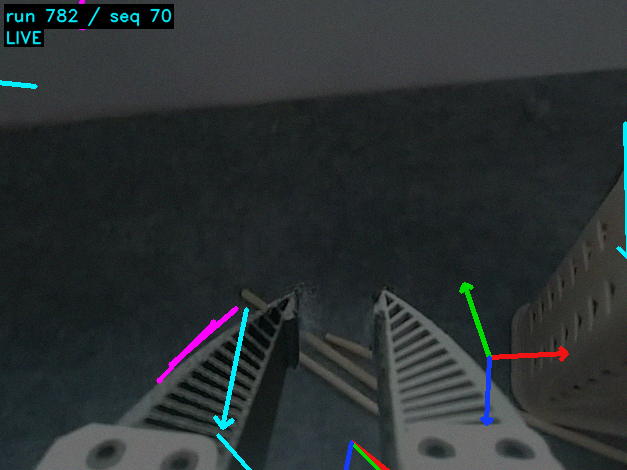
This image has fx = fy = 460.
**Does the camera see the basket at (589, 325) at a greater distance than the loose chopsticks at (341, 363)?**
no

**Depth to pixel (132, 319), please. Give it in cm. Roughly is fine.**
32 centimeters

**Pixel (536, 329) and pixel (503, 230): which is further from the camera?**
pixel (503, 230)

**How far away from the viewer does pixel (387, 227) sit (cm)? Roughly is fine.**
34 centimeters

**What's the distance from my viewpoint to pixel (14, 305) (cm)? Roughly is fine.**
34 centimeters

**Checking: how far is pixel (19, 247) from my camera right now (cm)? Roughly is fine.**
37 centimeters

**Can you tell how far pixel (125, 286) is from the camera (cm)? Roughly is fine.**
34 centimeters

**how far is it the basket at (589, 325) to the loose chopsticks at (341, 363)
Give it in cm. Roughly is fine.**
14 centimeters

